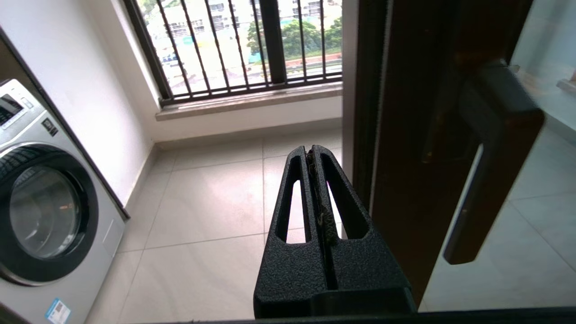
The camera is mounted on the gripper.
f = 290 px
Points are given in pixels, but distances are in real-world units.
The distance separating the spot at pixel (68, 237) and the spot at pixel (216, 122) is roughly 3.5 feet.
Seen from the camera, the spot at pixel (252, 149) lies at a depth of 6.2 feet.
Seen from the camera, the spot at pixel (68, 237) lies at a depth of 3.5 feet.
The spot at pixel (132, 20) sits 5.2 feet from the camera.
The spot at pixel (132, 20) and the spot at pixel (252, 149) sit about 3.3 feet from each other.
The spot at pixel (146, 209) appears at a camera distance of 5.2 feet.
